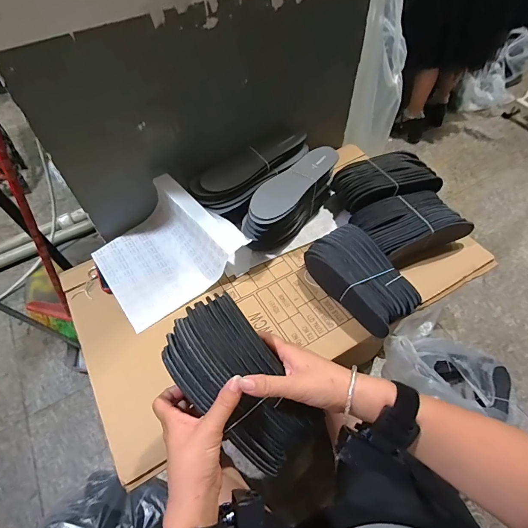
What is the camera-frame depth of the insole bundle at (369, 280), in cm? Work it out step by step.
Edges: (321, 237), (398, 321)
True size across the line of sight ≈ 19.6 cm
Size in pixels = √((398 - 321)² + (321 - 237)²) = 114 px
Focal length ≈ 340 px
Depth = focal length · true size / size in pixels = 340 · 19.6 / 114 = 58.5 cm
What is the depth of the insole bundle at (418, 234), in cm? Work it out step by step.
Edges: (349, 221), (473, 229)
True size across the line of sight ≈ 24.1 cm
Size in pixels = √((473 - 349)² + (229 - 221)²) = 124 px
Depth = focal length · true size / size in pixels = 340 · 24.1 / 124 = 66.1 cm
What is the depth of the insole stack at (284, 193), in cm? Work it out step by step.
Edges: (337, 151), (248, 245)
True size across the line of sight ≈ 25.8 cm
Size in pixels = √((337 - 248)² + (245 - 151)²) = 129 px
Depth = focal length · true size / size in pixels = 340 · 25.8 / 129 = 68.0 cm
